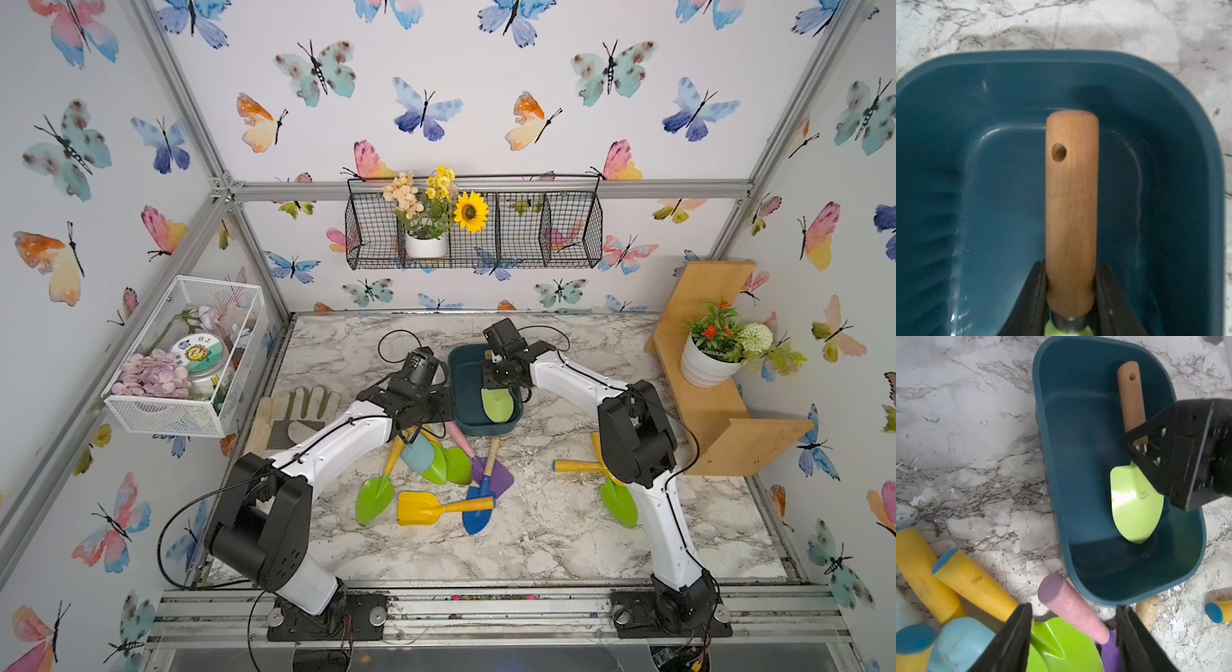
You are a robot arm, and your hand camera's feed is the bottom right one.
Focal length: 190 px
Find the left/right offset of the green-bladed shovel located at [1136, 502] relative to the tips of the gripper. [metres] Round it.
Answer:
0.08 m to the right.
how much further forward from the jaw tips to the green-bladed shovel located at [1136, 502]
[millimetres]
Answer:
About 139 mm.
